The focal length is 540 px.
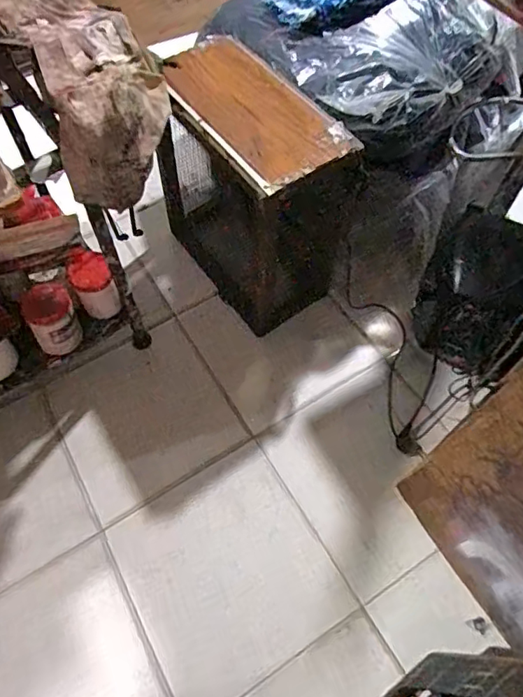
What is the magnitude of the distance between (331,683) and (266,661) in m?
0.125

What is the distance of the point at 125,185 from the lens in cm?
87.8

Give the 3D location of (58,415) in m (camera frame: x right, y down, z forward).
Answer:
(-0.512, 0.163, 1.357)

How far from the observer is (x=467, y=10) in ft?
3.867

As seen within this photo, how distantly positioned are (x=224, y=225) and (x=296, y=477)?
2.322 feet

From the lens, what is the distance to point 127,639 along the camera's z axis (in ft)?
3.889

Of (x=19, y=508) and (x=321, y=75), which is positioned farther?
(x=19, y=508)

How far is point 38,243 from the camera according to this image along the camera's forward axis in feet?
3.888

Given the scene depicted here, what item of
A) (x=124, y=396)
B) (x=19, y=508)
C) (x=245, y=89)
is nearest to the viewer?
(x=245, y=89)

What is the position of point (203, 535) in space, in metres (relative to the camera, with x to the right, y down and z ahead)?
(-0.133, 0.403, 1.264)

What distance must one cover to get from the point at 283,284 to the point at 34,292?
0.665 meters

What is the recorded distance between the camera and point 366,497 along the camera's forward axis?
1.318 metres

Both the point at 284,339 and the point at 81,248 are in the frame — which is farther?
the point at 284,339

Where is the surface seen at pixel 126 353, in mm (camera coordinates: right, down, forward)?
(-363, 8, 1444)

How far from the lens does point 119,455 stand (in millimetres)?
1336

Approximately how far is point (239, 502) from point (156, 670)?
0.353m

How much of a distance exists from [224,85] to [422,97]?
43.1 centimetres

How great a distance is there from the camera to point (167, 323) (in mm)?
1503

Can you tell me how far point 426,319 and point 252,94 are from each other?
68.4 cm

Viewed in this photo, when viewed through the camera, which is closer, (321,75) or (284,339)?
(321,75)

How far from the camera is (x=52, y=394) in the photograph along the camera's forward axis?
1.378 m

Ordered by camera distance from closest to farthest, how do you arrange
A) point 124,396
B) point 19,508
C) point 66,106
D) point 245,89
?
point 66,106 < point 245,89 < point 19,508 < point 124,396

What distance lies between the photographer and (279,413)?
4.580ft
